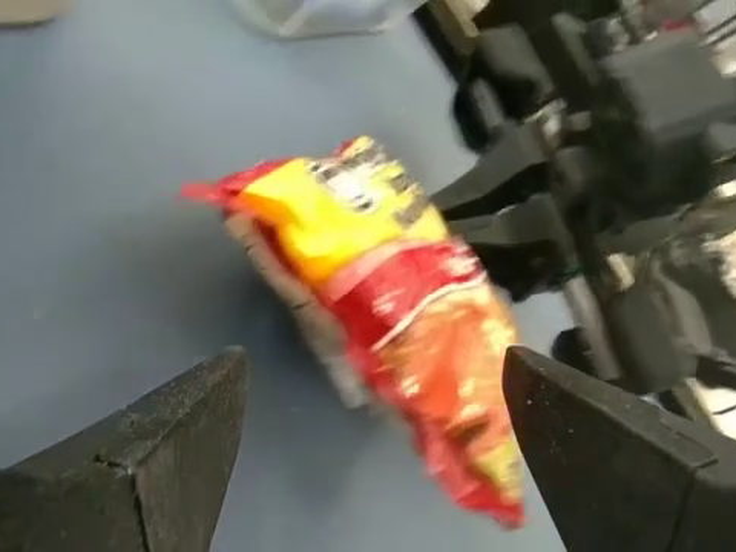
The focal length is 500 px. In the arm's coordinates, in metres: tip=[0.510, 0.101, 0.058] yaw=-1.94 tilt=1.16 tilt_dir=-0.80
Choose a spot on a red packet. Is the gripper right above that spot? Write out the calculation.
Red packet: at (373, 299)
Going straight down, the gripper lands at: (233, 430)
Offset right in the picture ~ 0.004 m
Offset up in the picture ~ 0.021 m
Picture right, in the arm's axes = (cos(yaw), sin(yaw)) = (cos(-1.94), sin(-1.94)) = (-0.361, -0.933)
Picture up, in the arm's axes = (-sin(yaw), cos(yaw)) = (0.933, -0.361)
Move = offset right * picture right + offset up * picture up = 0.004 * (-0.361, -0.933) + 0.021 * (0.933, -0.361) = (0.018, -0.011) m
New position = tip + move = (0.510, 0.101) + (0.018, -0.011) = (0.528, 0.090) m
Length of the move = sqrt(0.018**2 + (-0.011)**2) = 0.021 m
Lined up (within 0.02 m)? 0.021 >= 0.02, so no
